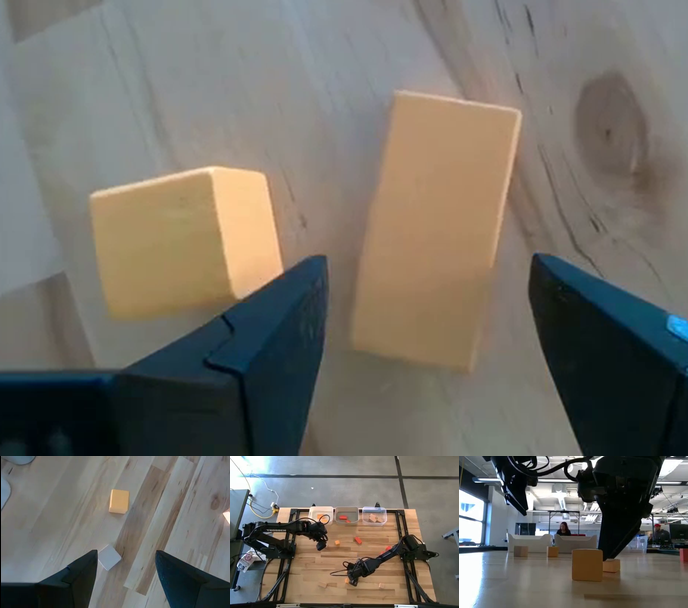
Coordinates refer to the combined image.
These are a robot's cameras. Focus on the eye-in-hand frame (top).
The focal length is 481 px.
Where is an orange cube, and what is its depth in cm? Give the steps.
Position in the image: (185, 239)
Endpoints: (172, 174), (197, 307)
Span in pixels = sqrt((197 - 172)**2 + (307 - 174)**2) = 135 px
Actual span ~ 2.9 cm
Distance from the camera = focal length * actual span / span in pixels = 481 * 2.9 / 135 = 10.3 cm
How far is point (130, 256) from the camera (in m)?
0.104
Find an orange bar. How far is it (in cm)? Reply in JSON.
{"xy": [434, 227], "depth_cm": 9.8}
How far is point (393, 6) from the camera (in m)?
0.126
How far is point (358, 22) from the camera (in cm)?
12.7
